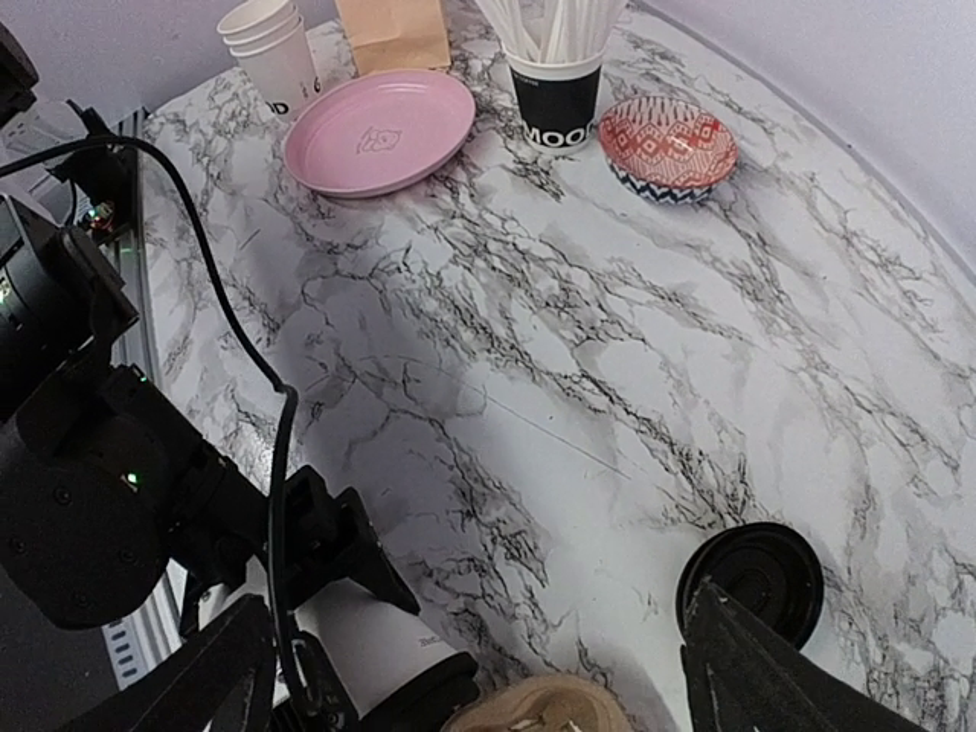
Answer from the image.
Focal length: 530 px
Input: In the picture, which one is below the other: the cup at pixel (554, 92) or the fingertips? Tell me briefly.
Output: In the picture, the fingertips are below the cup at pixel (554, 92).
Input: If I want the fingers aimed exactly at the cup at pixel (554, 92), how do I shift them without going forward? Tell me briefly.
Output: The move is 2.6 inches right and 4.6 inches up.
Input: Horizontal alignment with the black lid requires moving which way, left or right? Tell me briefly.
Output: I'm going with right.
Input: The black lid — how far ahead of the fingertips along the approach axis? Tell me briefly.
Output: Approx. 4.9 inches.
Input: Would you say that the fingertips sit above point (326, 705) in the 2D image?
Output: Yes.
